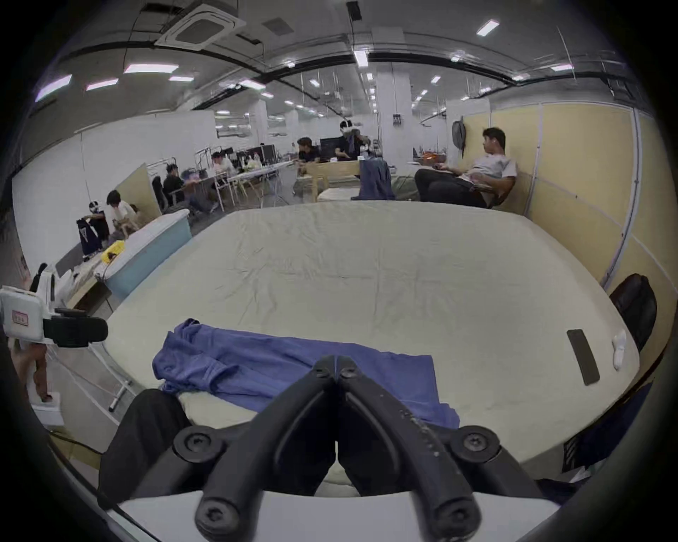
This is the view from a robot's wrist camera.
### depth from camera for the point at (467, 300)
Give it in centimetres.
41.5

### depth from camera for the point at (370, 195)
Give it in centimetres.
116.5

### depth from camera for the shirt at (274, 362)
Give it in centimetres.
32.8

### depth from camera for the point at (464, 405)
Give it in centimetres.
23.2

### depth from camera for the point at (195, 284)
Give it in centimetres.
57.7

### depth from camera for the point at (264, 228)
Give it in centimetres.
89.3

